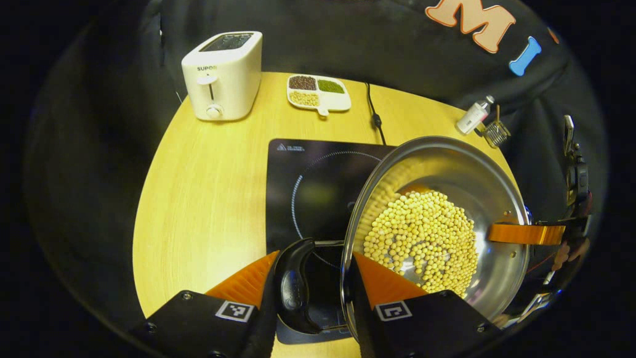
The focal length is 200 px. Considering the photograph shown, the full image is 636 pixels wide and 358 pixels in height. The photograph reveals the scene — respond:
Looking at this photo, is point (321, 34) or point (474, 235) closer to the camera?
point (474, 235)

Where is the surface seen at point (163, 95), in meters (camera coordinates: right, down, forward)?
(-0.453, -0.270, 0.389)

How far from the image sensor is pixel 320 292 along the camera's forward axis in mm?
196

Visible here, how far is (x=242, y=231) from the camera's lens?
24.6cm

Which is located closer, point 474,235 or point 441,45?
point 474,235

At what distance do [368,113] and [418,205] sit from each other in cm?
32.5

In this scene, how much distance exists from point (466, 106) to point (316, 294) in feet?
3.144

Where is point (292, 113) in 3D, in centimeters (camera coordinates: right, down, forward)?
(-5.6, -16.0, 40.0)

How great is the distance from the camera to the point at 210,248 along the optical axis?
0.220 metres

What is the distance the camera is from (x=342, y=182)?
0.928ft

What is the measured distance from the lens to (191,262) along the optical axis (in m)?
0.199

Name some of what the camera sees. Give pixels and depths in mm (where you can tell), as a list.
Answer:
- yellow wooden bench (205, 193): 260 mm
- small white bottle (473, 116): 460 mm
- black induction cooktop (306, 186): 266 mm
- small wire basket (495, 130)

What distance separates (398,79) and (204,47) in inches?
23.07

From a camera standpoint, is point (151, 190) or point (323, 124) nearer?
point (151, 190)

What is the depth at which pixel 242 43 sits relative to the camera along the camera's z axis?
320 millimetres

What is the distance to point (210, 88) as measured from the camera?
25.9 cm

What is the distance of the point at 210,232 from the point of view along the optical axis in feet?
0.760

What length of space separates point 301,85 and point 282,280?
484mm
